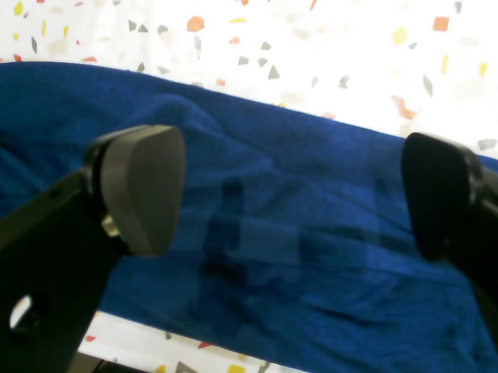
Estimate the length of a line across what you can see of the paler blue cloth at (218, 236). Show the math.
Physical span ≈ 18.3 cm
Endpoints: (193, 337), (252, 102)
Apparent span = sqrt((252 - 193)^2 + (337 - 102)^2) = 242 px
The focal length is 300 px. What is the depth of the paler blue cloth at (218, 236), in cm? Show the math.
Depth = focal length * physical span / apparent span = 300 * 18.3 / 242 = 22.7 cm
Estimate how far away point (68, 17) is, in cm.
23.9
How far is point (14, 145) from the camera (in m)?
0.247
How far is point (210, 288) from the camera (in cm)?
22.4
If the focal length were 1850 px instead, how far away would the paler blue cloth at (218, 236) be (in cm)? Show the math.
Depth = focal length * physical span / apparent span = 1850 * 18.3 / 242 = 139.9 cm
